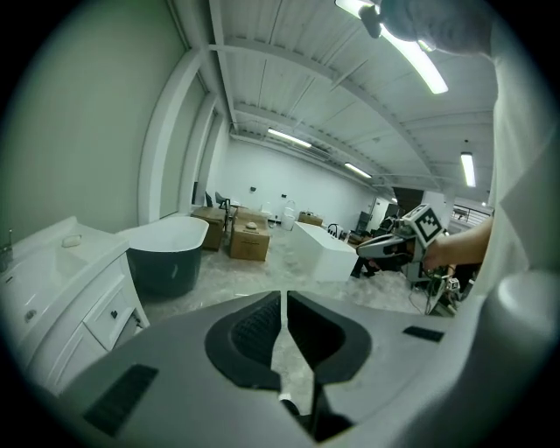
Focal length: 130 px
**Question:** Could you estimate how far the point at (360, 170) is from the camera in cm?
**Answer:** About 351 centimetres.

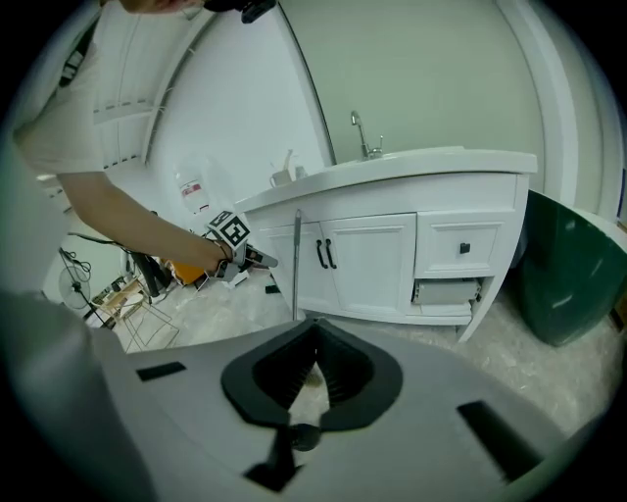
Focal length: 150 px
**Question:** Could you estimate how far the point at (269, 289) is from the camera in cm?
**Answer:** About 124 centimetres.

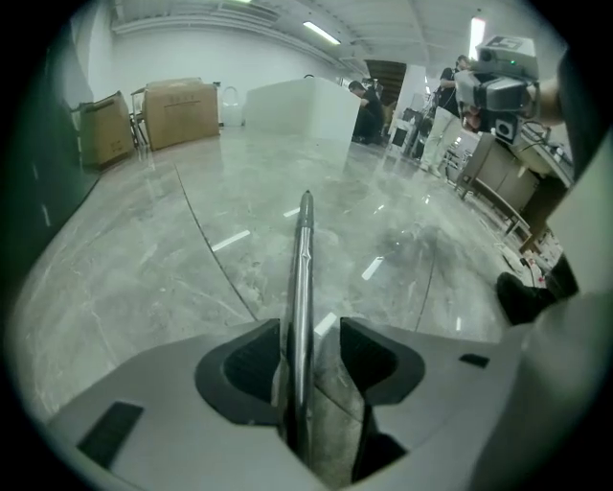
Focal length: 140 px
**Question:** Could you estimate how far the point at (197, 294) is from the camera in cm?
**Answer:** About 11 centimetres.

